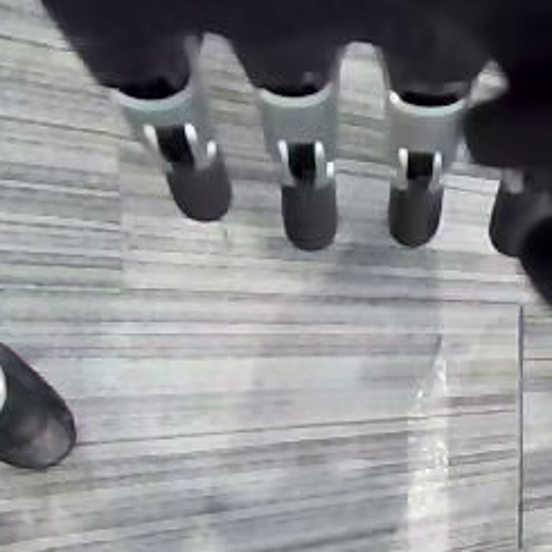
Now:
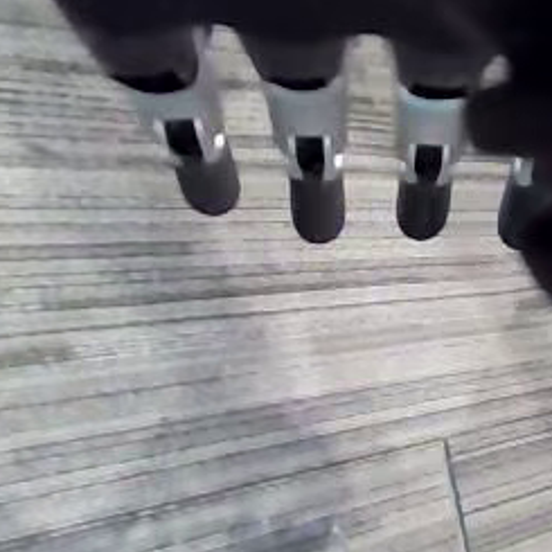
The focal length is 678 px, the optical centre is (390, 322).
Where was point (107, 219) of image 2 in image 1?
[340, 96]
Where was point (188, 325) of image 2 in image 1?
[377, 181]
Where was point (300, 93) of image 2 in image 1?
on the gripper
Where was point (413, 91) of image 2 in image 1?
on the gripper
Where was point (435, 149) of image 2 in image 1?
on the gripper
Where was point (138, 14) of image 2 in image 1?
on the gripper
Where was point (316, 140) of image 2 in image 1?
on the gripper
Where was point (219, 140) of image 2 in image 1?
on the gripper
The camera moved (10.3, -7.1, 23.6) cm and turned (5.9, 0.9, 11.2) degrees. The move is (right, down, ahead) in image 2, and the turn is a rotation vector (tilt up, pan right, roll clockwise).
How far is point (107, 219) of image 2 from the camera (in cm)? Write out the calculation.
In image 1: (340, 96)
Lens distortion: small
Corrected for the turn = (340, 96) rotated by (-5.9, -0.9, -11.2) degrees = (296, 185)
Disparity in x = 296 - 107 = 189 px
Pixels from centre = 296 - 390 = -94 px
Depth = (focal length * move right - pixels from centre * move ahead) / disparity = (678 * 10.3 - (-94) * 23.6) / 189 = (6983.4 - (-2218.4)) / 189 = 9201.8 / 189 = 48.7 cm
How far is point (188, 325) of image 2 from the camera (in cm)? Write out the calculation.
In image 1: (377, 181)
Lens distortion: small
Corrected for the turn = (377, 181) rotated by (-5.9, -0.9, -11.2) degrees = (347, 258)
Disparity in x = 347 - 188 = 159 px
Pixels from centre = 347 - 390 = -43 px
Depth = (focal length * move right - pixels from centre * move ahead) / disparity = (678 * 10.3 - (-43) * 23.6) / 159 = (6983.4 - (-1014.8)) / 159 = 7998.2 / 159 = 50.3 cm
